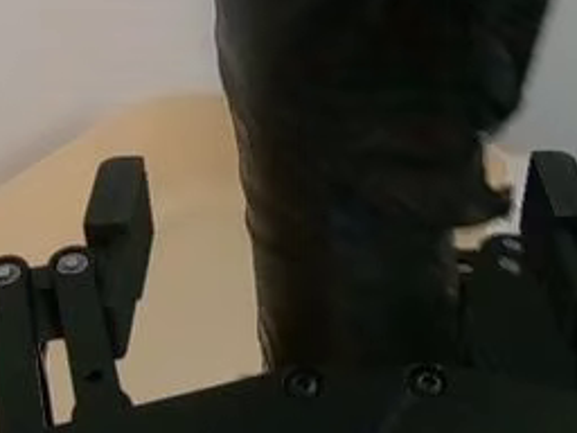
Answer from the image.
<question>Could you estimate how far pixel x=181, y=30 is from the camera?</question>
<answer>Roughly 72.1 cm.</answer>
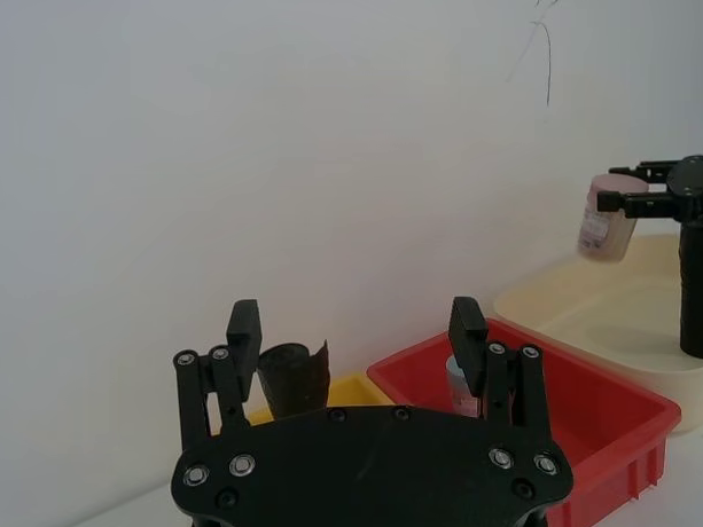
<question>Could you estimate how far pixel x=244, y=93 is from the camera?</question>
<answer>Roughly 45.9 cm.</answer>
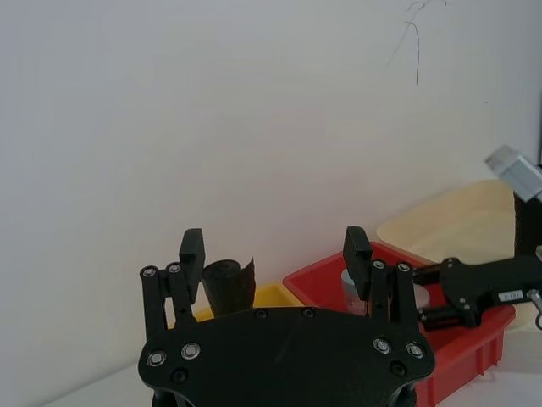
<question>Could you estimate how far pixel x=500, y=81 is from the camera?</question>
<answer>Roughly 77.3 cm.</answer>
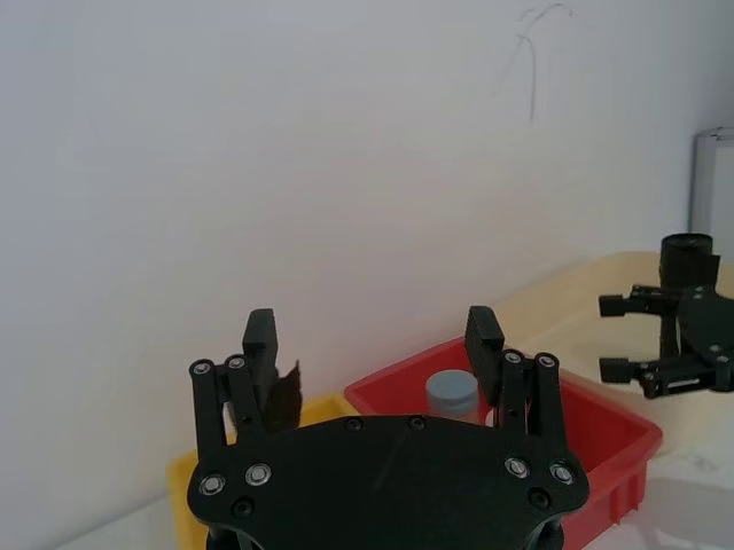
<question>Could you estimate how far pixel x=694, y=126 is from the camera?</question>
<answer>Roughly 88.1 cm.</answer>
